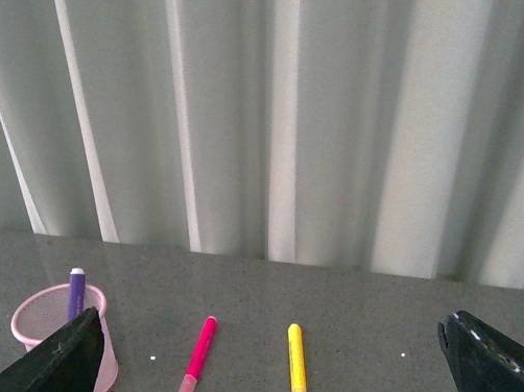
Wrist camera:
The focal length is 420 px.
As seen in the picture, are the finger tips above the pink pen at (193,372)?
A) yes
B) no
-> A
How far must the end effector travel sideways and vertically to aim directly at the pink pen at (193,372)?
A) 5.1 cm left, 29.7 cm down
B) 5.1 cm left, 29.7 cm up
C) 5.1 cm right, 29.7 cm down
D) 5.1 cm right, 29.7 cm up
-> A
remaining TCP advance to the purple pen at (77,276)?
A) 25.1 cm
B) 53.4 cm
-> A
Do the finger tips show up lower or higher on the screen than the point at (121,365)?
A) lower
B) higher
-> B
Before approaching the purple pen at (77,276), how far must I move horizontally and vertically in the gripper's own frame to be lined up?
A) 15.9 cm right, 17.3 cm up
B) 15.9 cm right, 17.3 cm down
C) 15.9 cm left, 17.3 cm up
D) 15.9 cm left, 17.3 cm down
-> D
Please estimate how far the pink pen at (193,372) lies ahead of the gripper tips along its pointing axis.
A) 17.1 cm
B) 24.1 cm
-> B
